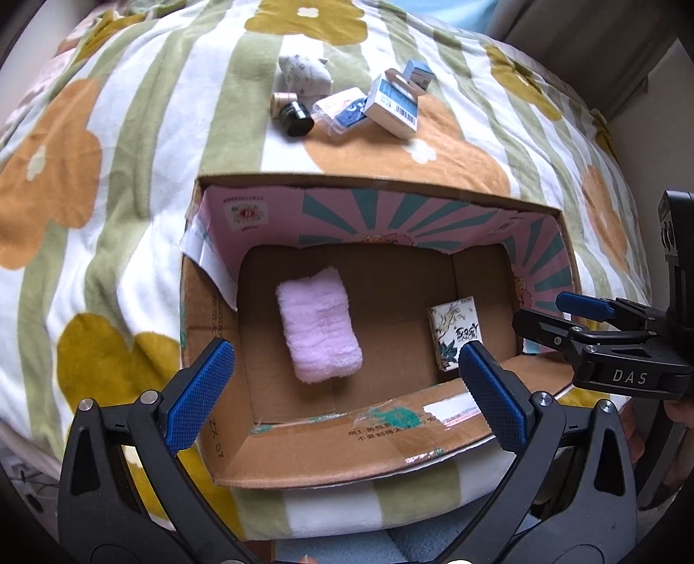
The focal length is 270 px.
Give the pixel coordinates of a white printed packet.
<456, 335>

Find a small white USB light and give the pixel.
not found

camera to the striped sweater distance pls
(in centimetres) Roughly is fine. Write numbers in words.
striped sweater not visible

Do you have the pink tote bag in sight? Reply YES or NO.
NO

Point to the open cardboard box.
<347, 425>

Give the pixel coordinates of the tan cylinder.
<280, 102>

At what distance from the camera does the spot at pixel <319, 198> appear, in centimetres? Roughly is fine. Write numbers in words.
sixteen centimetres

Locate a patterned pouch with one point.
<304, 72>

